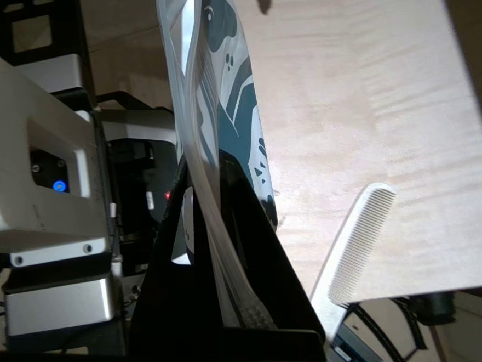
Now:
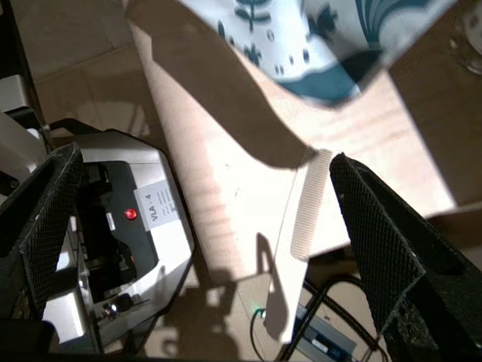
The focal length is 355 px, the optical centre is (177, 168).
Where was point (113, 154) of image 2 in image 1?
[161, 134]
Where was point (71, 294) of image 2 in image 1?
[102, 279]
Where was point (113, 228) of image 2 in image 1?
[151, 208]
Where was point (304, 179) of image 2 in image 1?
[358, 218]
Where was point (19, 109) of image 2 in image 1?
[72, 90]
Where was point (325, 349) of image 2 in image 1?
[348, 358]
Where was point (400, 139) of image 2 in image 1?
[479, 191]
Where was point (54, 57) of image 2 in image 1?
[114, 24]
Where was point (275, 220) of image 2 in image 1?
[318, 258]
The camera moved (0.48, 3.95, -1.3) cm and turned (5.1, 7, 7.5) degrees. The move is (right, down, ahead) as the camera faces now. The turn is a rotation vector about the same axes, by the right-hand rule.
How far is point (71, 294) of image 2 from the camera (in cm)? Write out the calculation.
Same point in image 1: (102, 279)
Lens distortion: small
With the camera's turn undone = (102, 279) rotated by (-5.1, -7, -7.5) degrees = (70, 332)
Shift in y = 332 - 294 = 38 px
Pixels from centre = 332 - 168 = 164 px
Depth = (focal length × move down - pixels from centre × move ahead) / shift = (355 × 3.95 - 164 × (-1.3)) / 38 = (1402.25 - (-213.2)) / 38 = 1615.45 / 38 = 42.5 cm
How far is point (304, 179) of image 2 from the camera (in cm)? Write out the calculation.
Same point in image 1: (358, 218)
Lens distortion: small
With the camera's turn undone = (358, 218) rotated by (-5.1, -7, -7.5) degrees = (315, 227)
Shift in y = 227 - 179 = 48 px
Pixels from centre = 227 - 168 = 59 px
Depth = (focal length × move down - pixels from centre × move ahead) / shift = (355 × 3.95 - 59 × (-1.3)) / 48 = (1402.25 - (-76.7)) / 48 = 1478.95 / 48 = 30.8 cm
